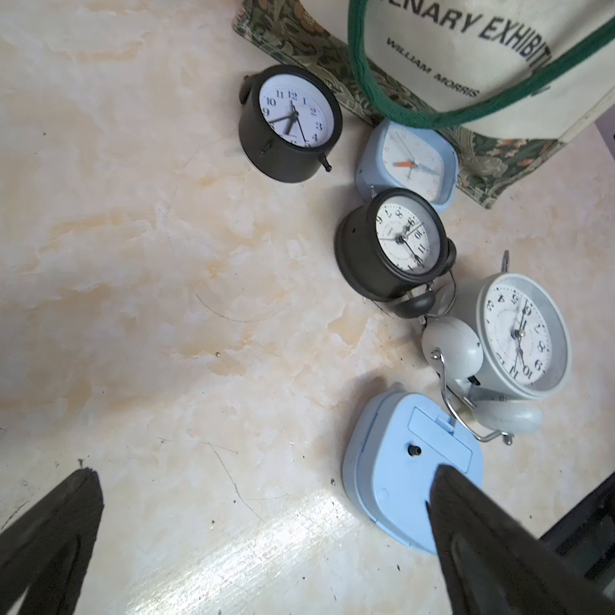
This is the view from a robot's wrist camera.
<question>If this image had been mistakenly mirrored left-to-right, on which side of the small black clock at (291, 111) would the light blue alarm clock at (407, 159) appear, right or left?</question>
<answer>left</answer>
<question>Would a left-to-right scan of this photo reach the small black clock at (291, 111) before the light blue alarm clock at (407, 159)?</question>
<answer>yes</answer>
